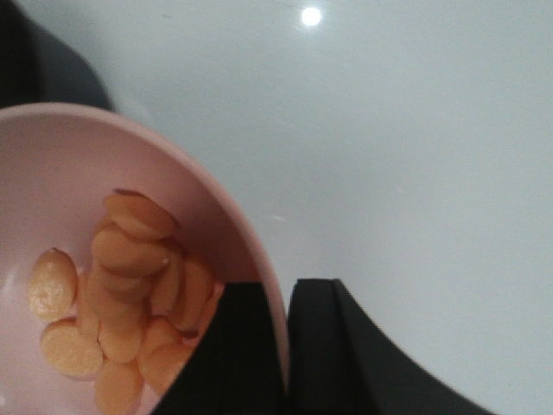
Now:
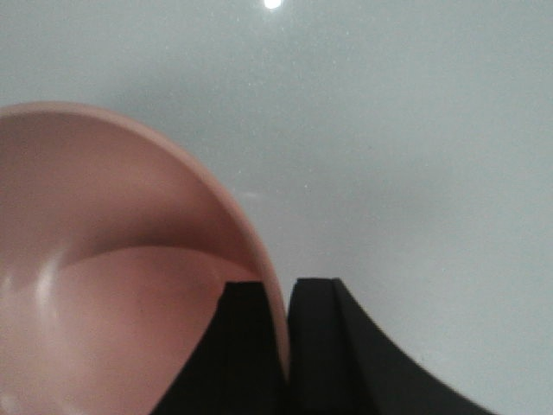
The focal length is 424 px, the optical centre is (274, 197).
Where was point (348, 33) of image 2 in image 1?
[543, 136]
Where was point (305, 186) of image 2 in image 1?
[495, 267]
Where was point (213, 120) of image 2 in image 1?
[413, 197]
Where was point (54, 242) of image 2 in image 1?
hidden
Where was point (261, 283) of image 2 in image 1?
on the gripper
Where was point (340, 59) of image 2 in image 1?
[535, 158]
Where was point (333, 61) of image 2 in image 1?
[528, 160]
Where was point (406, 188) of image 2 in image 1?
out of view
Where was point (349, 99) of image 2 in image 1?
[541, 195]
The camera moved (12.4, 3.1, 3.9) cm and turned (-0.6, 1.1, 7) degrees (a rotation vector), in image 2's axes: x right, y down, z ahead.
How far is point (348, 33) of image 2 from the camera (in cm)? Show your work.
Match in image 1: (543, 136)
Lens distortion: small
Without the rotation = (543, 136) rotated by (0.6, -1.1, -7) degrees = (523, 101)
Disparity in x = 523 - 348 = 175 px
Pixels from centre = 523 - 274 = 249 px
Depth = (focal length · move right - pixels from centre · move ahead) / disparity = (424 · 12.4 - 249 · 3.9) / 175 = (5257.6 - 971.1) / 175 = 4286.5 / 175 = 24.5 cm
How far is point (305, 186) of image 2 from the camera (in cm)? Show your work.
Match in image 1: (495, 267)
Lens distortion: small
Without the rotation = (495, 267) rotated by (0.6, -1.1, -7) degrees = (491, 235)
Disparity in x = 491 - 305 = 186 px
Pixels from centre = 491 - 274 = 217 px
Depth = (focal length · move right - pixels from centre · move ahead) / disparity = (424 · 12.4 - 217 · 3.9) / 186 = (5257.6 - 846.3) / 186 = 4411.3 / 186 = 23.7 cm
